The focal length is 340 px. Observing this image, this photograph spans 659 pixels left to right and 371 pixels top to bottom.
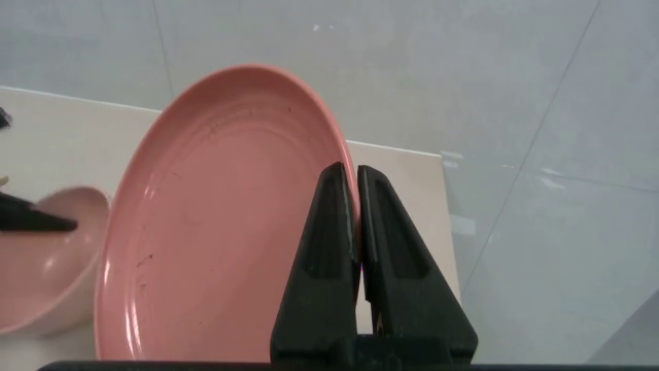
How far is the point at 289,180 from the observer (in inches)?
6.29

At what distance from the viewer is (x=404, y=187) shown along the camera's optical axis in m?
0.680

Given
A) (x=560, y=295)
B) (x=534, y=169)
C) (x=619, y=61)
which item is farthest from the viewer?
(x=560, y=295)

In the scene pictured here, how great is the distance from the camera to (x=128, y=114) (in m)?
0.835

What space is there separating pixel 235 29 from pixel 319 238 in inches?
27.62

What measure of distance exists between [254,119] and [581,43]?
664mm

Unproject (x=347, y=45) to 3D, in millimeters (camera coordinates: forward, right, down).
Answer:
(663, 43, -268)

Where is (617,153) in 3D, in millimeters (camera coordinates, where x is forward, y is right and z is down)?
(678, 592, -60)

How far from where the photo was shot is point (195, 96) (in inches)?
7.45

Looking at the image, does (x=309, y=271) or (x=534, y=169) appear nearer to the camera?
(x=309, y=271)

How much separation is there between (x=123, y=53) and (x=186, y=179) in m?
0.743

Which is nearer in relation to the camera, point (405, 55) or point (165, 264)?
point (165, 264)

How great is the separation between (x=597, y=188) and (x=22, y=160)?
3.887 ft

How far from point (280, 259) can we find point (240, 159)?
0.202 ft

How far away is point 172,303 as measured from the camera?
0.181 m

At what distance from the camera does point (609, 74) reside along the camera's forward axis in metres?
0.602

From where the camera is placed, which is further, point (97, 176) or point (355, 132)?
point (355, 132)

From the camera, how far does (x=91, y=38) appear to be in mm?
764

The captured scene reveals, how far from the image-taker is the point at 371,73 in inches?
26.93

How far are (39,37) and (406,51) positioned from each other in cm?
83.6

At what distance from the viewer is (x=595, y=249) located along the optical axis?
818 millimetres

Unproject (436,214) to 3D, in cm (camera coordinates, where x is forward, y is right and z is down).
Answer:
(61.6, 20.1, 5.9)

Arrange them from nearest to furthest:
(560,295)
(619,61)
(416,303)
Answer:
(416,303)
(619,61)
(560,295)
